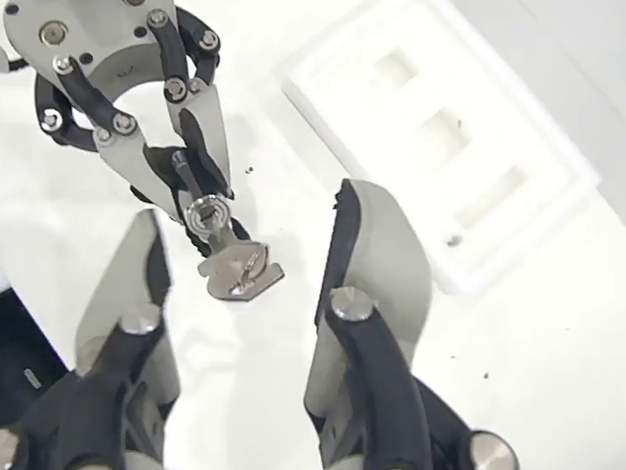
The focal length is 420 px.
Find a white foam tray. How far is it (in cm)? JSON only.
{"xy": [418, 107], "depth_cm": 45.0}
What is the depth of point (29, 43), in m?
0.174
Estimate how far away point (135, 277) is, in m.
0.099
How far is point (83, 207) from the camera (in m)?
0.464
